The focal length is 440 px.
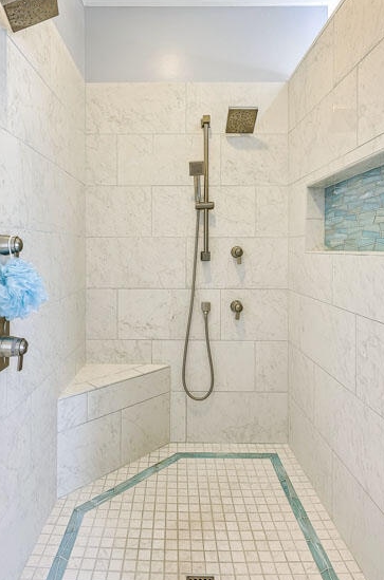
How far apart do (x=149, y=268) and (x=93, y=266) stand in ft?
1.10

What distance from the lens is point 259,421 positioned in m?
2.72

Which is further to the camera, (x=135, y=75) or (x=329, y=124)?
(x=135, y=75)

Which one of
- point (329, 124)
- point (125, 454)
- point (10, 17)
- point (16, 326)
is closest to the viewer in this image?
point (10, 17)

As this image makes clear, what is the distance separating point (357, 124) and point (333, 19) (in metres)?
0.55

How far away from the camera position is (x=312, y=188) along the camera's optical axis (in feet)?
7.36

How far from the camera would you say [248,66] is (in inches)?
99.4

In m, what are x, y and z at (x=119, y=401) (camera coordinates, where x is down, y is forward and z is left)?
(0.58, 2.35, 0.39)

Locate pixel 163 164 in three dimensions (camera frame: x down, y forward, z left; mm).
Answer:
(-745, 2521, 169)

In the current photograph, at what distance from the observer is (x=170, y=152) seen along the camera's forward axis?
2512mm

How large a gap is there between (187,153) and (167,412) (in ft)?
5.01

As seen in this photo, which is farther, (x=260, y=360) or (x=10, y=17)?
(x=260, y=360)

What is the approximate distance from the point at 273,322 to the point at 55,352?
1285 millimetres

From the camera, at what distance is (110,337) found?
264 cm

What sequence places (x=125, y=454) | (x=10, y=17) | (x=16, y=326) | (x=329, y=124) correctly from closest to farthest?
(x=10, y=17) < (x=16, y=326) < (x=329, y=124) < (x=125, y=454)

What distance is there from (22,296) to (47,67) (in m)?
1.09

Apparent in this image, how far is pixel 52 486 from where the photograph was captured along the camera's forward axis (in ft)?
6.57

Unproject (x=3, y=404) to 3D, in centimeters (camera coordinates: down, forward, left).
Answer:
(36, 141, 60)

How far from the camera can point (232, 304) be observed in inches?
103

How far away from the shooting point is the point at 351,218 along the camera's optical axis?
190cm

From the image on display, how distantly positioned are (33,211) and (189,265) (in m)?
1.14

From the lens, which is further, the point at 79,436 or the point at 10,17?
the point at 79,436

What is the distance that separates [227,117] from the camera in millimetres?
2391
